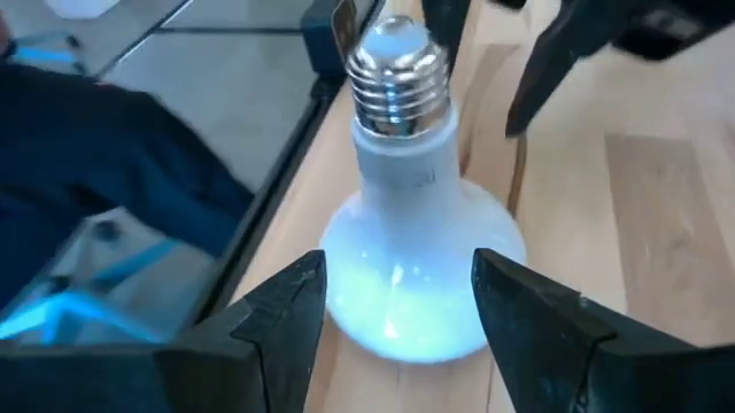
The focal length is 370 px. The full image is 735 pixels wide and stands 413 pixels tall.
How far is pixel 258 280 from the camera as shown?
0.211 meters

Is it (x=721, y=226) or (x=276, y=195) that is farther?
(x=276, y=195)

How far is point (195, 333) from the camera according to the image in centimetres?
5.9

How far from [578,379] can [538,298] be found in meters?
0.016

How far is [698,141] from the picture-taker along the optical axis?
0.668 ft

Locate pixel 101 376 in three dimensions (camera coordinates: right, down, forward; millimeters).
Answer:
(-24, 16, 34)

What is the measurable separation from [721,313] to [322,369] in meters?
0.176

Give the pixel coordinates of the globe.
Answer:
[401, 286]

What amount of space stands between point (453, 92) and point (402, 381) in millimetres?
197

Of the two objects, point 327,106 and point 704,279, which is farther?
point 327,106

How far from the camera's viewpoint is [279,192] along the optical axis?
246mm

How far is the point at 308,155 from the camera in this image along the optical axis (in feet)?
0.850

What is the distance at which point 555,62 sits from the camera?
6.52 inches

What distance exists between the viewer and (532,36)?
28.5cm

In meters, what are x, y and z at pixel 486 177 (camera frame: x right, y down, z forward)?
(0.072, -0.018, 0.219)

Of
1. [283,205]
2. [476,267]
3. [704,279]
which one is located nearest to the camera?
[476,267]

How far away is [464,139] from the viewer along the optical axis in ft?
0.788

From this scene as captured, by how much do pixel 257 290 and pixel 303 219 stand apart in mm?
155
